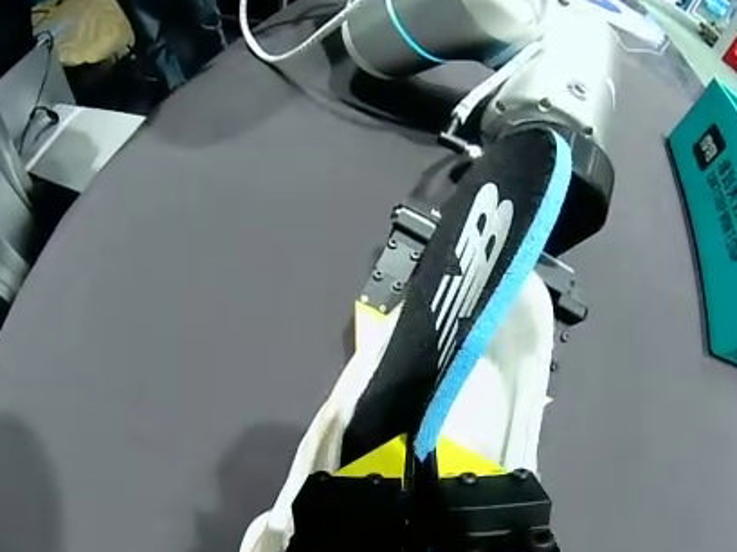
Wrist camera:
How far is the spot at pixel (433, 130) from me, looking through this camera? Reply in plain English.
From the viewpoint of this photo, the spot at pixel (433, 130) is 0.350 metres away.
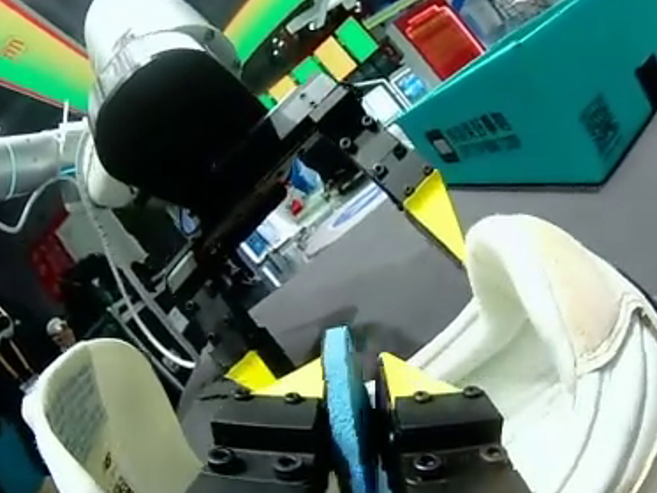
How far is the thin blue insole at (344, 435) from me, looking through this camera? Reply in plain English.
From the viewpoint of this photo, the thin blue insole at (344, 435) is 0.085 metres away.
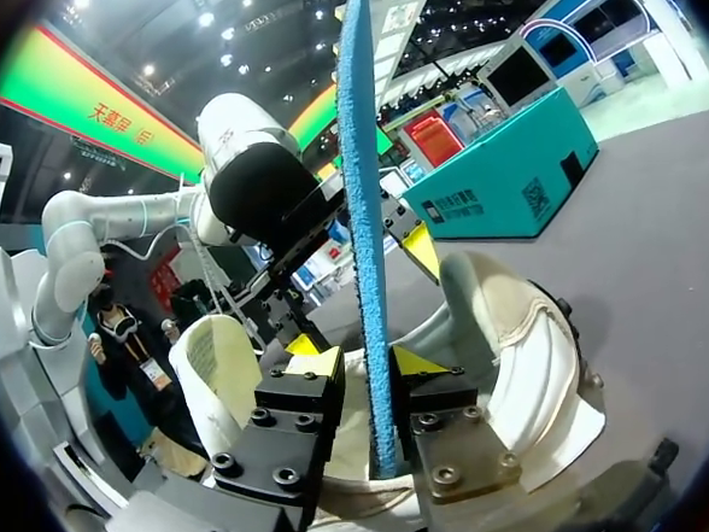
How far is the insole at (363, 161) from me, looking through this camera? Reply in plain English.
From the viewpoint of this photo, the insole at (363, 161) is 0.068 metres away.
